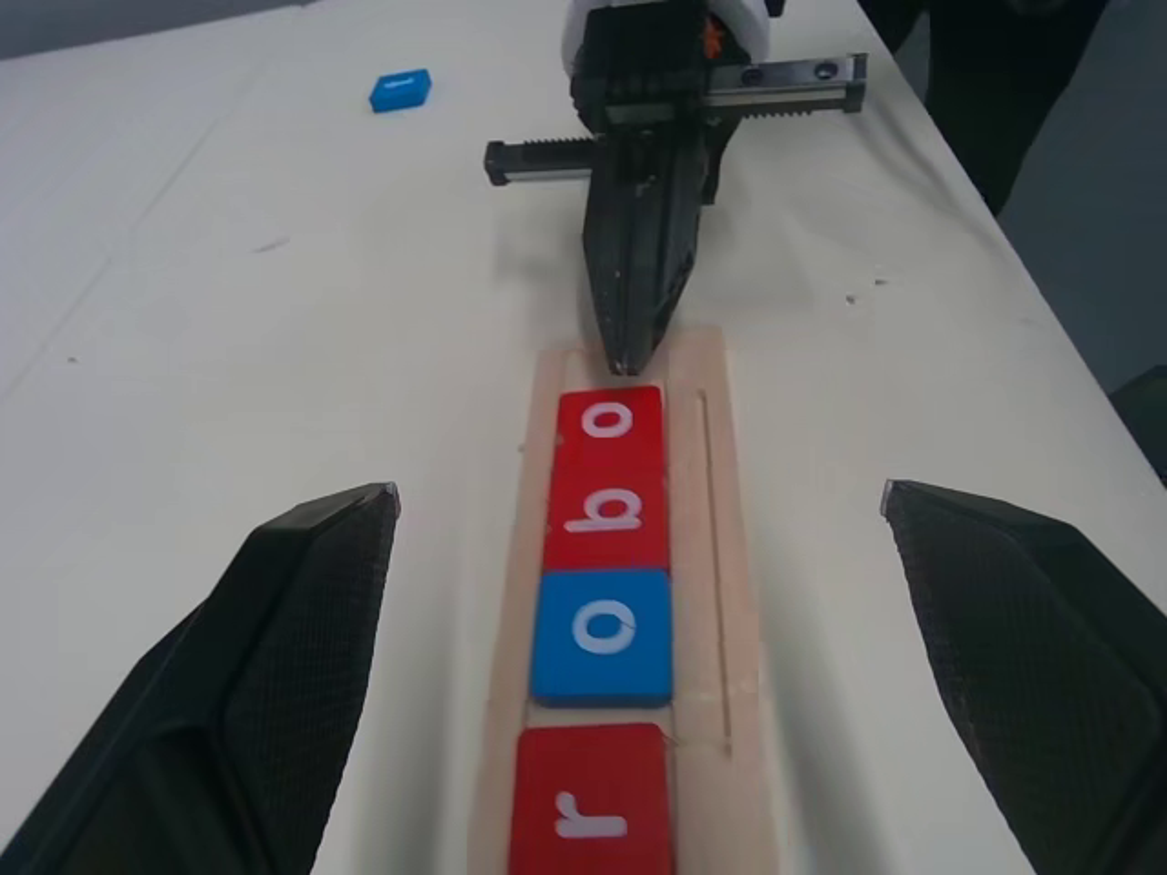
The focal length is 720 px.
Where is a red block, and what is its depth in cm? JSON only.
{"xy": [589, 815], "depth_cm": 13.7}
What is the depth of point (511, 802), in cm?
14.8
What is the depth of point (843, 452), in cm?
20.5
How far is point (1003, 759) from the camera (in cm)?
7.5
